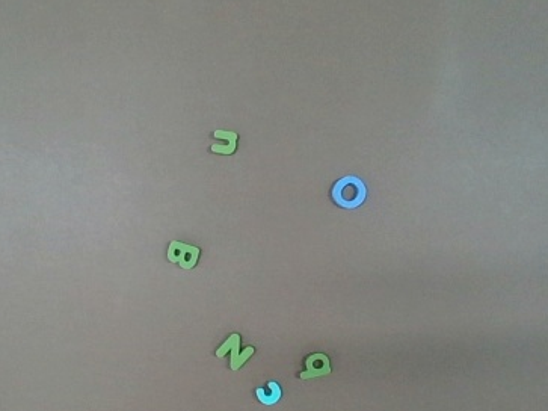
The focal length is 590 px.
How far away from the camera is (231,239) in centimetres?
61.4

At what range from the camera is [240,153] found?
0.618 meters

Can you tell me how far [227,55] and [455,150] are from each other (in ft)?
0.836

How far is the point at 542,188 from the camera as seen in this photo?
65.0 cm

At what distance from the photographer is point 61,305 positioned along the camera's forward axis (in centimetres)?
59.0

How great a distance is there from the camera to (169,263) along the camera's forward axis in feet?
1.989

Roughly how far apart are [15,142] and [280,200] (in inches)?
11.12

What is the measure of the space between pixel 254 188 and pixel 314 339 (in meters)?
0.171

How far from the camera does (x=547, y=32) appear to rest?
65.5 centimetres

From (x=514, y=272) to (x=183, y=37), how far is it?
0.423m

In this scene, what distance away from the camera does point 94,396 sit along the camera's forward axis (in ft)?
1.938

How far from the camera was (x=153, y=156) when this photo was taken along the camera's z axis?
60.8 centimetres

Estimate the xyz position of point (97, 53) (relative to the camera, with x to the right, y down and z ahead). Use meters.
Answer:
(-0.183, -0.157, 0.605)

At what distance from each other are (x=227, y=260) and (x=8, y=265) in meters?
0.232

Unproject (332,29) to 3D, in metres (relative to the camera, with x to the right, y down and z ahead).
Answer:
(0.057, -0.178, 0.632)

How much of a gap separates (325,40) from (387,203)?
0.587 ft

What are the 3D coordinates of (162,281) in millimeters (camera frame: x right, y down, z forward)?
(-118, 80, 605)

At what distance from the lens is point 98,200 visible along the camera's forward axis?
60.0 cm
